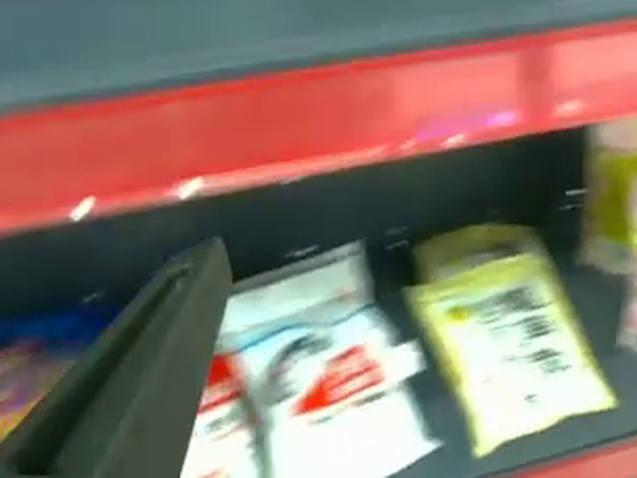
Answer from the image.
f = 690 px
* **the snack bags located at [510, 338] range from camera:** 0.617 meters.
* **depth of point [459, 455]:** 0.568 meters.
* **point [91, 244] z distance from camera:** 0.679 meters.
* **true distance the snack bags located at [510, 338] to point [91, 244]:** 0.394 meters.
* **point [53, 49] depth (from camera):** 0.290 meters.
